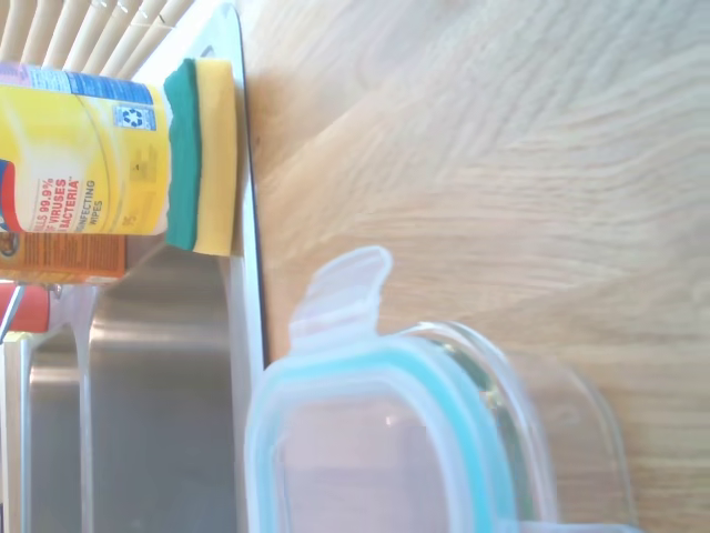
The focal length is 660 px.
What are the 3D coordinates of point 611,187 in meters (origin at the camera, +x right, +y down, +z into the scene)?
(0.068, -0.023, 0.185)

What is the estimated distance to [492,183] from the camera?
8.69 inches

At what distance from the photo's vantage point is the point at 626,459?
18.0cm

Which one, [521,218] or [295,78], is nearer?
[521,218]

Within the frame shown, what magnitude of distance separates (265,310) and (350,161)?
0.344 ft

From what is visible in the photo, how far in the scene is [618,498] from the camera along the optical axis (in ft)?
0.597

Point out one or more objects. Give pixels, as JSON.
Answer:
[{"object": "lid", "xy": [366, 455]}, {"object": "glass container", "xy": [567, 423]}]

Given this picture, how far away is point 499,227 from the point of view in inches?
8.57

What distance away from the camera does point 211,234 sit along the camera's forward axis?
14.89 inches

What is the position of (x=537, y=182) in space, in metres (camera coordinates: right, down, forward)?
(0.053, -0.027, 0.205)

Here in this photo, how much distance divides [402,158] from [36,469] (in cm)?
76.6

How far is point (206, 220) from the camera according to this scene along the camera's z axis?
1.243ft

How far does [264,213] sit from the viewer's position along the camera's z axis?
0.358 m

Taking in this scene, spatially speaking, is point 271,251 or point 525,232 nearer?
point 525,232

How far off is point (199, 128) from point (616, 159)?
0.847ft

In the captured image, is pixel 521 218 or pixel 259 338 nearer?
pixel 521 218

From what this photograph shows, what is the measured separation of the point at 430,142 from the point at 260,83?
0.152 metres

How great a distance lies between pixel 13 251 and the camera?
49.8cm
